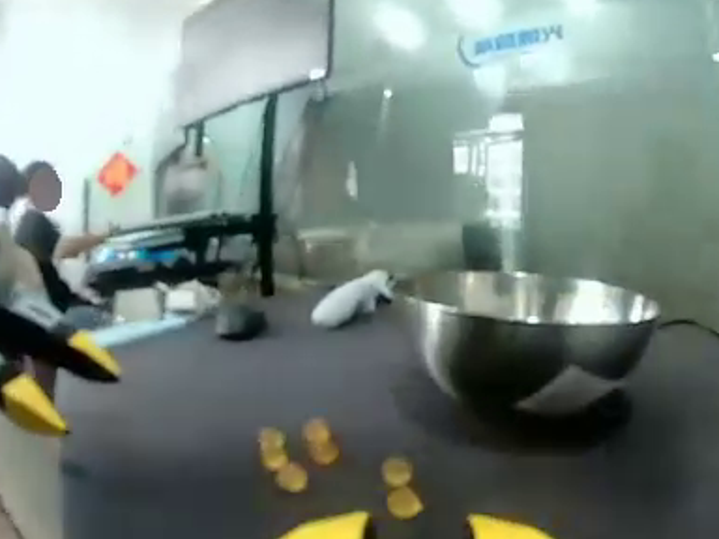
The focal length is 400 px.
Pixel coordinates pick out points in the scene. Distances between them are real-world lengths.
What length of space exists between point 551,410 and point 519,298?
5.98 inches

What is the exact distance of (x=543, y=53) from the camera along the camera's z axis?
0.62 meters

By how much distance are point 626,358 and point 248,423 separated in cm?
25.7

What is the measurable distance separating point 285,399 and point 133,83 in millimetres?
4024

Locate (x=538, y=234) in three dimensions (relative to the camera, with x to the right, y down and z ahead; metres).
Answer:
(0.332, -0.074, 0.686)

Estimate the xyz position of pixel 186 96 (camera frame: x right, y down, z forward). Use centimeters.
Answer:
(-51.1, -51.6, 99.1)

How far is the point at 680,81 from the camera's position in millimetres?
426

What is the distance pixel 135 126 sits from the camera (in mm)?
3245

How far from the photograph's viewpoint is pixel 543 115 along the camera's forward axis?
0.64 metres

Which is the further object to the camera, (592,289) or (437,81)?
(437,81)

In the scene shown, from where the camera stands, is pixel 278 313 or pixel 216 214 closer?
pixel 278 313

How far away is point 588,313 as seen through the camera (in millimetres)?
301

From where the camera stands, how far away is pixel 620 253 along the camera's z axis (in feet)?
1.83

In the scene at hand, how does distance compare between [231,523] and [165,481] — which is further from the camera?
[165,481]

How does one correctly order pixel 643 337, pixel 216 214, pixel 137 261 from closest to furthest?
pixel 643 337, pixel 216 214, pixel 137 261

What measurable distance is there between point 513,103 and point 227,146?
1.00 m

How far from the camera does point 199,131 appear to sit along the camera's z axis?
1.35 metres

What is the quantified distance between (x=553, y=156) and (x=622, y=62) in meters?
0.23

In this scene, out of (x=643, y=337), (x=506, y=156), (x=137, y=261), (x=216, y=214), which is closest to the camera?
(x=643, y=337)

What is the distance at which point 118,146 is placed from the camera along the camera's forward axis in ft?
10.66

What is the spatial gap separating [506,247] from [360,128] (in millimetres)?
534

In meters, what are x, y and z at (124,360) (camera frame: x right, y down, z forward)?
(-0.279, 0.091, 0.394)

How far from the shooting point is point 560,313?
12.61 inches
